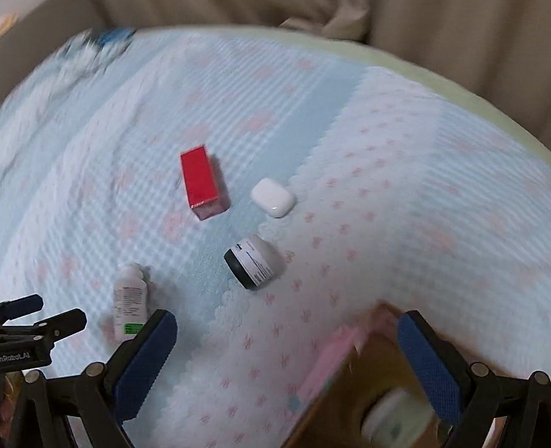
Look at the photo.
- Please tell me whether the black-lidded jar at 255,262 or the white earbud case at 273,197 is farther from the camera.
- the white earbud case
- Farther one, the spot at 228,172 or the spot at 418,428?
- the spot at 228,172
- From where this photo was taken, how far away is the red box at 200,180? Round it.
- about 35 centimeters
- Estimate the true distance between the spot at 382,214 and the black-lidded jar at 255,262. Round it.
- about 19 centimeters
